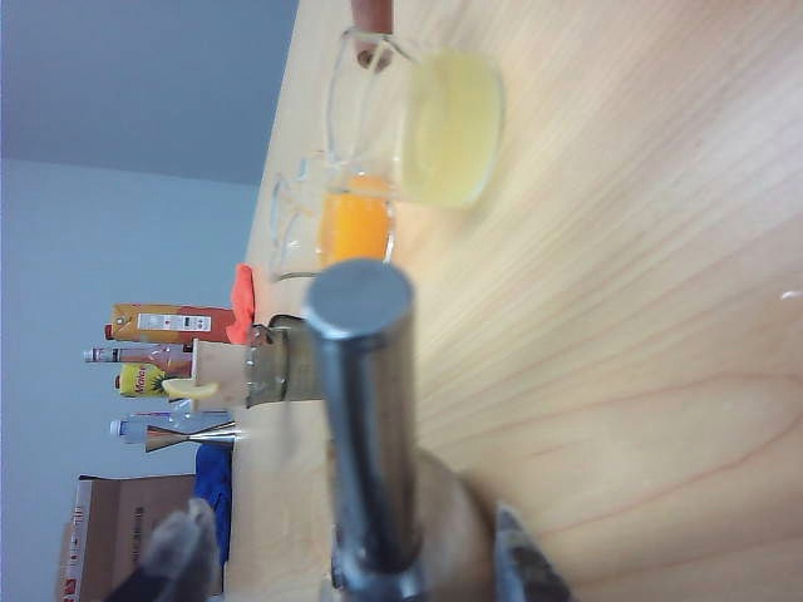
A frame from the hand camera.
- tell me up or down in the wrist image to point at the handle at pixel column 364, row 403
- up
- Would moving the gripper 0.033m in its pointing direction leave it still before the handle at pixel column 364, row 403?
- no
